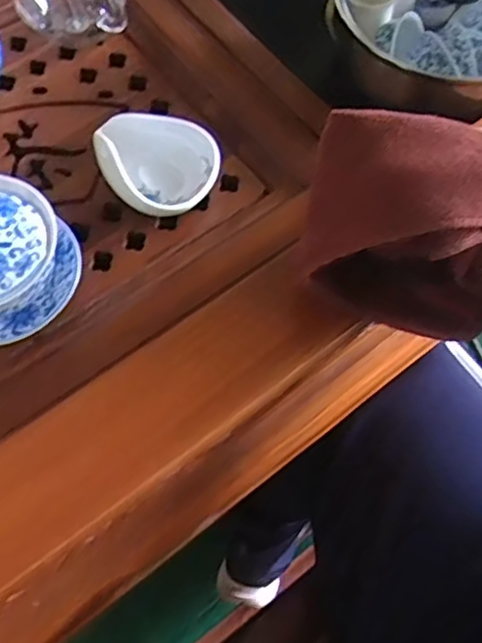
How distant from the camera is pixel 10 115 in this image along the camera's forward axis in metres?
0.501

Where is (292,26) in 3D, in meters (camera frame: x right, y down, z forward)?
(0.051, -0.287, 0.635)

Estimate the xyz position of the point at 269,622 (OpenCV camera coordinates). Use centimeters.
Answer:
(2.8, 30.1, 63.3)

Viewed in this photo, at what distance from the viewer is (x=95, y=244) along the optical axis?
454 mm

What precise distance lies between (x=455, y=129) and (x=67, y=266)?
25.3 centimetres

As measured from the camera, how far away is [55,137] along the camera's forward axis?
0.490 m

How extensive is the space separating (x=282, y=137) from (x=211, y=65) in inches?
3.65

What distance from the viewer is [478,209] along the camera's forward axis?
30.4 cm

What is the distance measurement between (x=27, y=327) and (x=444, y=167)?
26.4 cm

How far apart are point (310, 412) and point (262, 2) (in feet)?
1.342

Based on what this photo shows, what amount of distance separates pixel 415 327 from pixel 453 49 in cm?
20.1

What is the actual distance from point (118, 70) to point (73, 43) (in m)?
0.041

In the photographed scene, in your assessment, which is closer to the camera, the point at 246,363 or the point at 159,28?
the point at 246,363

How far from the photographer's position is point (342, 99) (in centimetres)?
66.2

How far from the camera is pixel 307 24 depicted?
61.7 cm

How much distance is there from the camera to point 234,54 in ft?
1.691

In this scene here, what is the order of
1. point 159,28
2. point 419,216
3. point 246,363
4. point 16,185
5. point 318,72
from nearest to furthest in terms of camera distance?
point 419,216
point 246,363
point 16,185
point 159,28
point 318,72

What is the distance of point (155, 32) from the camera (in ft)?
1.747

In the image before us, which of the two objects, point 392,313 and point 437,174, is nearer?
point 437,174

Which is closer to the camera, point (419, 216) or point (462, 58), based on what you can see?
point (419, 216)

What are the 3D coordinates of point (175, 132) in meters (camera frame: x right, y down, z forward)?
(-0.046, -0.133, 0.461)

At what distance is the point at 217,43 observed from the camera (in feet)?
1.706

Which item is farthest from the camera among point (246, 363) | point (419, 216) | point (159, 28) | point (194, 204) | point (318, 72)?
point (318, 72)
